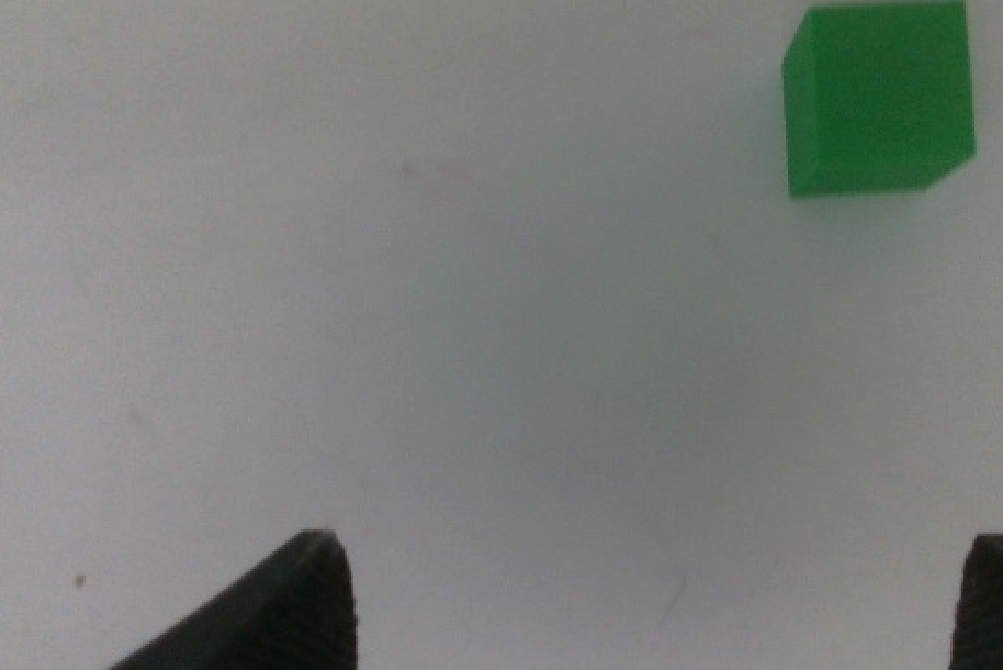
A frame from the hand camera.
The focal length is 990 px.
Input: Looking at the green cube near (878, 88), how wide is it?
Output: 6.1 cm
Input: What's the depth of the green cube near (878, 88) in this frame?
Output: 30.5 cm
